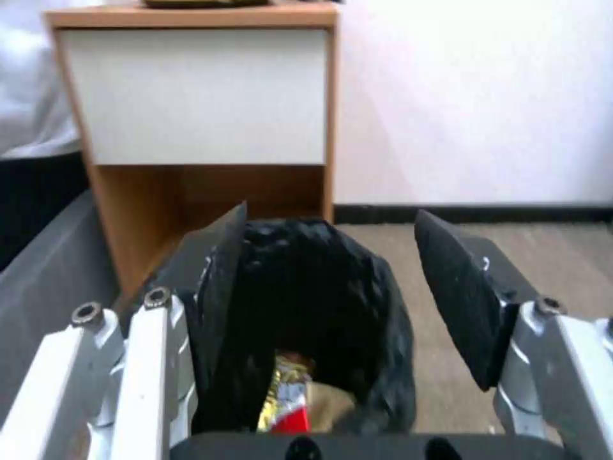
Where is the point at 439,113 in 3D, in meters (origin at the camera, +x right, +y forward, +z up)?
(0.340, 0.782, 0.219)

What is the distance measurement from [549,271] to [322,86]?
70.3cm

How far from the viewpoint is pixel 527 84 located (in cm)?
74.9

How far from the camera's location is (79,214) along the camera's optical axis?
580 mm

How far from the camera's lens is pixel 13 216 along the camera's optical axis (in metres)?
0.468

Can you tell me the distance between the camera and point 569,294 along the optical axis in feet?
2.313

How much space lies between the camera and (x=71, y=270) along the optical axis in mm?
539

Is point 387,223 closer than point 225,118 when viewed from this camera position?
No

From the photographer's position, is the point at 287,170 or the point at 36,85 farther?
the point at 287,170

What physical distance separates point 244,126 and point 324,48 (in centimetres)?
14.0

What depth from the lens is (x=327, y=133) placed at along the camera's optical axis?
0.470 metres

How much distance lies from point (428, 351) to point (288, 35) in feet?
1.596

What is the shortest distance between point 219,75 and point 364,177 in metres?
0.516

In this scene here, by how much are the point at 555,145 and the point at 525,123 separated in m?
0.106

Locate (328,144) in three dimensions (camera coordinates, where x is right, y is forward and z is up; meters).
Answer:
(0.036, 0.479, 0.097)

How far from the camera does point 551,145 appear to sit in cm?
81.2

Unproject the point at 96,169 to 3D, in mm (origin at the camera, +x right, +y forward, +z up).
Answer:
(-330, 489, 71)

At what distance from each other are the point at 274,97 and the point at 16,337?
437mm

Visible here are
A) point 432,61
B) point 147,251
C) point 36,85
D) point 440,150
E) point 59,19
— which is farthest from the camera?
point 440,150

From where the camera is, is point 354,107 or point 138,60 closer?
point 138,60

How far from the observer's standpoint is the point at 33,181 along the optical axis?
0.501 m

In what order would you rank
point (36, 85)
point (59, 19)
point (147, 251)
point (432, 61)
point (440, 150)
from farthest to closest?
point (440, 150) → point (432, 61) → point (147, 251) → point (36, 85) → point (59, 19)

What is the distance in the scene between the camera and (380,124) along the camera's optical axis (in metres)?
0.796
